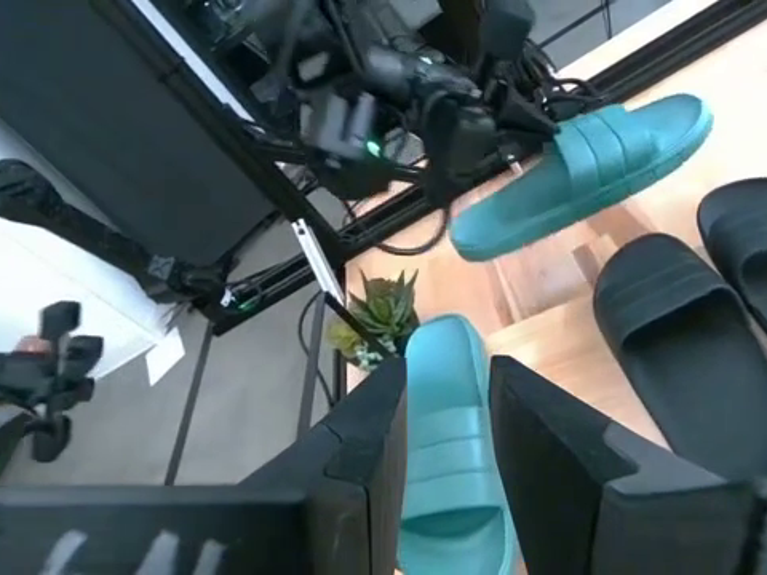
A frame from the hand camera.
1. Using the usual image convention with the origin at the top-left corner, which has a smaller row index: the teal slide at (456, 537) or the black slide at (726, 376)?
The black slide.
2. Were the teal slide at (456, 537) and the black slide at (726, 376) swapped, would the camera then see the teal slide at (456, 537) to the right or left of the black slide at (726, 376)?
Right.
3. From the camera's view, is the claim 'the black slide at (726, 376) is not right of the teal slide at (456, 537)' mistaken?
Yes.
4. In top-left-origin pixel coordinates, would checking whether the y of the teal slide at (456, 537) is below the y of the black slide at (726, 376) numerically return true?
No.
